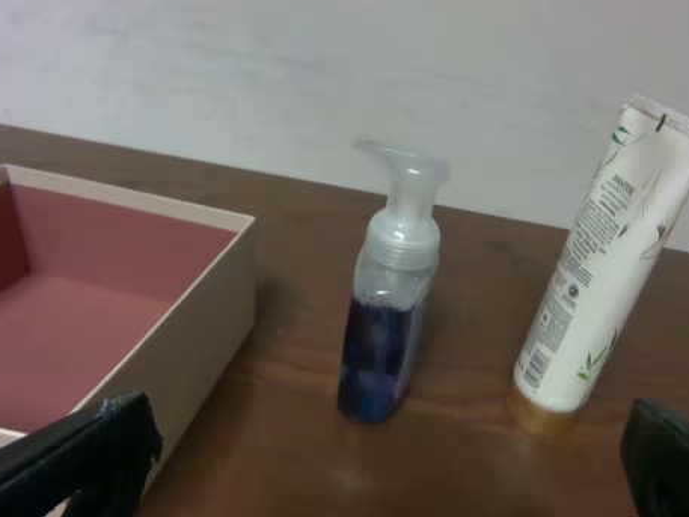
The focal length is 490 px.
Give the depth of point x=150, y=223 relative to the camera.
353 mm
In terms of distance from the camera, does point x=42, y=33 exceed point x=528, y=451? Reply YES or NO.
YES
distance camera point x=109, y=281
392 mm
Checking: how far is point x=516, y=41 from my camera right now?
491 mm
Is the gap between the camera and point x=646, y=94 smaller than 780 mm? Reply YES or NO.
YES
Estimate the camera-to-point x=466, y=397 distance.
333 mm
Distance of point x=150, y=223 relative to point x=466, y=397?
252 mm
